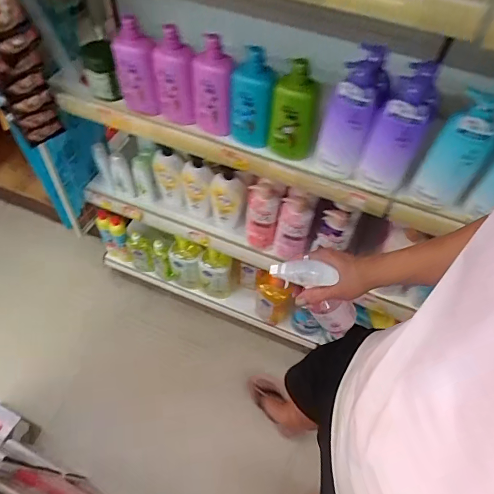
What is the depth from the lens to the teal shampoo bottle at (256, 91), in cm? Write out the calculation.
Edges: (258, 46), (243, 145)
Real size across the line of sight ≈ 20.3 cm
Size in pixels = √((258 - 243)² + (145 - 46)²) = 100 px
Focal length ≈ 390 px
Distance = focal length × real size / size in pixels = 390 × 20.3 / 100 = 79.2 cm
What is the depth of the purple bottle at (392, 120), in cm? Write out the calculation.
Edges: (433, 61), (371, 189)
Real size across the line of sight ≈ 26.6 cm
Size in pixels = √((433 - 371)² + (189 - 61)²) = 142 px
Distance = focal length × real size / size in pixels = 390 × 26.6 / 142 = 73.1 cm
